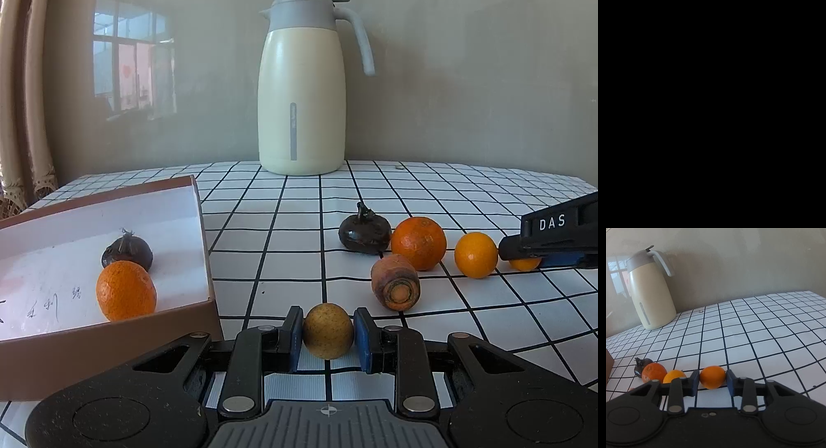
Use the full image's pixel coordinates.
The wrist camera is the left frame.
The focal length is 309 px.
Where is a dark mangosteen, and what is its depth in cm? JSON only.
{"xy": [128, 252], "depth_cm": 19.0}
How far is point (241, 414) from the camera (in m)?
0.057
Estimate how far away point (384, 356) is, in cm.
9.7
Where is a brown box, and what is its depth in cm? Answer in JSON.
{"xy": [198, 319], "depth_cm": 12.0}
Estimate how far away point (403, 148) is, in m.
0.536
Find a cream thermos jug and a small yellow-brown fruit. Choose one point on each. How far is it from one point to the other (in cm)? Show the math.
Cream thermos jug: pixel (302, 89), depth ≈ 37.5 cm
Small yellow-brown fruit: pixel (328, 331), depth ≈ 13.2 cm
Difference in the image plane ≈ 24.4 cm
Depth difference = 37.5 − 13.2 = 24.3 cm
Total distance = √(difference in the image plane² + depth difference²) = √(24.4² + 24.3²) = 34.4 cm
